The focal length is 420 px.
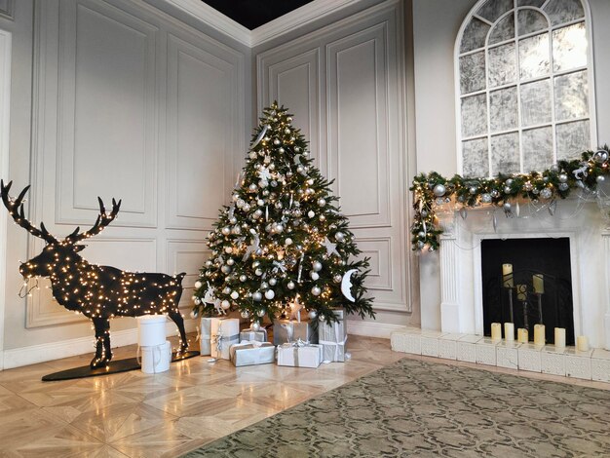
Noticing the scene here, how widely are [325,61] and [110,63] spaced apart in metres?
2.30

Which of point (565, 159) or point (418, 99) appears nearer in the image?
point (565, 159)

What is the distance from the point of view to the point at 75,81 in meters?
3.76

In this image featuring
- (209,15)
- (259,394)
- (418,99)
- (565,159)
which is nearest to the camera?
(259,394)

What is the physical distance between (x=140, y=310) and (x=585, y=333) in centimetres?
339

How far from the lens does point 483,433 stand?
1994mm

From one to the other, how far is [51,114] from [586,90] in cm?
428

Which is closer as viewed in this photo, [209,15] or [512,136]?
[512,136]

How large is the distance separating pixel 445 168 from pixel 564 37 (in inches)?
51.9

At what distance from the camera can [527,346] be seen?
3.15 meters

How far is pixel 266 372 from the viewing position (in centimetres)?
307

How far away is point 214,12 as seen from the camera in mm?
4969

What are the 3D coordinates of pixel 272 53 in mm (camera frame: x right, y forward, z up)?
(-416, 5387, 2241)

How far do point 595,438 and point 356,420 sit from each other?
109cm

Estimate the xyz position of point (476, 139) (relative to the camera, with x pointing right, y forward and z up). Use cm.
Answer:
(149, 367, 77)

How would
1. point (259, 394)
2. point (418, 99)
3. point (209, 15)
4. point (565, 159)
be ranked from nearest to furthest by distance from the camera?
point (259, 394) < point (565, 159) < point (418, 99) < point (209, 15)

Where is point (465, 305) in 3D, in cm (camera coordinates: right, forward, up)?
(138, 365, -66)

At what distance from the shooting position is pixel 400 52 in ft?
14.2

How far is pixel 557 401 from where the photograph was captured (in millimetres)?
2393

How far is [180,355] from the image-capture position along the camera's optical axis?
3498mm

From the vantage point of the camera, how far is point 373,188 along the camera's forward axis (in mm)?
4465

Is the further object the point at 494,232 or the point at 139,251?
the point at 139,251

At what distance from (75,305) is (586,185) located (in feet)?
12.4
